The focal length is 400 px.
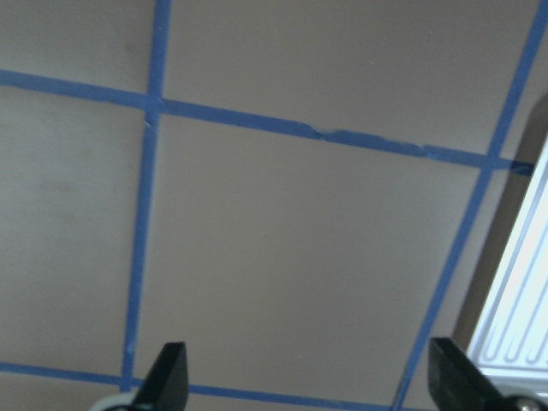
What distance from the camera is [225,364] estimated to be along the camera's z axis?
0.34m

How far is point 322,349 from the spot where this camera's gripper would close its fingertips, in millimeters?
197

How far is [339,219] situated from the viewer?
30.1cm

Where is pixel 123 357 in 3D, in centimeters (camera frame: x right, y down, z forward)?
(-13.0, 13.0, 33.9)

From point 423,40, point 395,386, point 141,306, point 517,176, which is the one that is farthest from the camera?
point 395,386

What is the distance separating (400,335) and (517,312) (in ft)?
0.33

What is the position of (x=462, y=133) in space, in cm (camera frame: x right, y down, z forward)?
(13.2, -5.1, 28.1)

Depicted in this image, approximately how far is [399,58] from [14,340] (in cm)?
37.1

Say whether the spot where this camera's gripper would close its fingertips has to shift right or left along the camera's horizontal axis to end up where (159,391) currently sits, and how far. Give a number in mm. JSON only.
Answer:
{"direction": "left", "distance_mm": 44}

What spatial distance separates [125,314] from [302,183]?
0.590ft

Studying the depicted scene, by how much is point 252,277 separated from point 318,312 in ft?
0.21

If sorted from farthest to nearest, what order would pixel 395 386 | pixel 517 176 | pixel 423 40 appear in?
pixel 395 386, pixel 517 176, pixel 423 40

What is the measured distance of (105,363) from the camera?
34.1 cm

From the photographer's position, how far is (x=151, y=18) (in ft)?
0.82

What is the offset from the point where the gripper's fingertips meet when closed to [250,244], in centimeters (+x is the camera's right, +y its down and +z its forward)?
(-3.1, -2.8, 14.6)

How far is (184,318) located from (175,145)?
5.66 inches

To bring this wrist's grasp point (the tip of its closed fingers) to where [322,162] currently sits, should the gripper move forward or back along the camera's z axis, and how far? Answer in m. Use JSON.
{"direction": "forward", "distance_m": 0.125}

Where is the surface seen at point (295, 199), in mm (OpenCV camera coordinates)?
(15, -4, 295)

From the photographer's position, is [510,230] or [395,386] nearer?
[510,230]

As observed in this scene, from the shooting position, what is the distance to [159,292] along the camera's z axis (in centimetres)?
31.8

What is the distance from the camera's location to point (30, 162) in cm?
27.9

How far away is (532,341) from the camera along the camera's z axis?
34.6 centimetres

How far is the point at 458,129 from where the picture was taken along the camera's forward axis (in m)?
0.28

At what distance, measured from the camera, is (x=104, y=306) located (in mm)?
321

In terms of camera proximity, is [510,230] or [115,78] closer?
[115,78]

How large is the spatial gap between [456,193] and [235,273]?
17.9 cm

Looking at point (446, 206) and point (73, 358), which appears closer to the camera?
point (446, 206)
